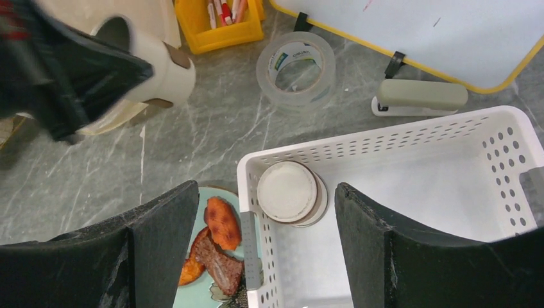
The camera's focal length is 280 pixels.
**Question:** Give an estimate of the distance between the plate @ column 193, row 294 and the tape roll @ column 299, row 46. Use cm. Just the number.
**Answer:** 37.2

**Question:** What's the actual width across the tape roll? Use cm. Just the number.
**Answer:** 10.8

